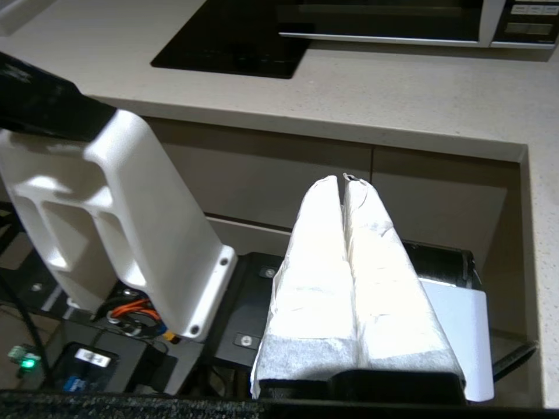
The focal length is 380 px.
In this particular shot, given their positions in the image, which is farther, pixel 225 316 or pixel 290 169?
pixel 290 169

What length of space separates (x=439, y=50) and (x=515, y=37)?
0.13 m

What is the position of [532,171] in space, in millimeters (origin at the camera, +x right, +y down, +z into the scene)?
(352, -52, 493)

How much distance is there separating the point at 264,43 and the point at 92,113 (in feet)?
1.74

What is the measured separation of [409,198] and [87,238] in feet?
1.82

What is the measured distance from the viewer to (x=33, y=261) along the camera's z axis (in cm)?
60.5

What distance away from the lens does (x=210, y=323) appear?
0.50m

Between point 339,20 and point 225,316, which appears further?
point 339,20

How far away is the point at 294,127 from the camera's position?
649mm

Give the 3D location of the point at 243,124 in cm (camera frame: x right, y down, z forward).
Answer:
(-6.5, -15.6, 69.1)

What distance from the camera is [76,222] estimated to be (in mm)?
459

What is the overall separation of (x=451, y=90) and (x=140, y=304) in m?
0.59

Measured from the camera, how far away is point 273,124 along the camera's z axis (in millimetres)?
663

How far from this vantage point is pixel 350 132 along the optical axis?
61.5cm

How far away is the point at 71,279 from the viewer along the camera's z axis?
0.48 meters

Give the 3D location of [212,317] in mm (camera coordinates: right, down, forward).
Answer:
(-88, 144, 503)

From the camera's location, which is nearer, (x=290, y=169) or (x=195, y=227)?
(x=195, y=227)

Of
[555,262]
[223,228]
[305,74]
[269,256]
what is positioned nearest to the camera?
[555,262]

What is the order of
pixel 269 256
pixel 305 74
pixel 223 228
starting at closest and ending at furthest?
pixel 269 256 → pixel 305 74 → pixel 223 228

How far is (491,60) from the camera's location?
2.098 ft

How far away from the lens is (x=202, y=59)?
0.79 m

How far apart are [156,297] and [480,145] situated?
498 mm

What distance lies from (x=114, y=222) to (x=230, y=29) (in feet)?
2.01
